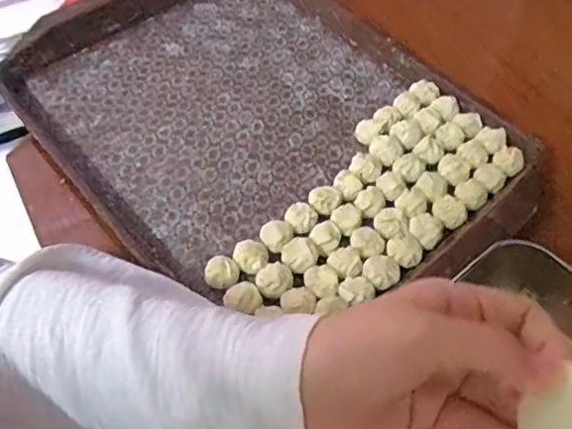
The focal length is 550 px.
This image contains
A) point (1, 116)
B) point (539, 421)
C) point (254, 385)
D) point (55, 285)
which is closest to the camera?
point (539, 421)

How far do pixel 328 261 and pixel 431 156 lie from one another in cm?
12.7

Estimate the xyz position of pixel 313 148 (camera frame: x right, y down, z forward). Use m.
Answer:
(0.023, -0.054, 0.452)

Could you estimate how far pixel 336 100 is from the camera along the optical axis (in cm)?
48.1

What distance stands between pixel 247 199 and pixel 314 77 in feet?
0.481

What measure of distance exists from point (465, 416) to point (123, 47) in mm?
438

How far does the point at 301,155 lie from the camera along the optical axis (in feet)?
1.468

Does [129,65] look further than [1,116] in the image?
No

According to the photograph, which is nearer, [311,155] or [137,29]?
[311,155]

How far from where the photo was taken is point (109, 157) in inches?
17.56

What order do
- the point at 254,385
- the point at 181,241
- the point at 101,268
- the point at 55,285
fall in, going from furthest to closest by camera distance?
the point at 181,241 → the point at 101,268 → the point at 55,285 → the point at 254,385

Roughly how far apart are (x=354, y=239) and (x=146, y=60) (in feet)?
0.870

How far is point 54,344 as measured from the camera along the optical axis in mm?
293

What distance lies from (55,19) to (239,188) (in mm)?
254

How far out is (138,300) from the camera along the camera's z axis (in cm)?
30.1

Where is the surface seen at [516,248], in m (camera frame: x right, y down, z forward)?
(0.153, 0.022, 0.364)

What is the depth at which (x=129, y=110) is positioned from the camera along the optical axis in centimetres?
47.4

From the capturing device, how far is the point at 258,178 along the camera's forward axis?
435 mm

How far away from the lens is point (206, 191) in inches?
16.83

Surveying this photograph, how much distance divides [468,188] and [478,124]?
71 mm

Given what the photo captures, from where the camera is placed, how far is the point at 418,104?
467 millimetres

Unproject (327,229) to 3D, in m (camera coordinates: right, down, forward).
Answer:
(0.030, 0.011, 0.394)
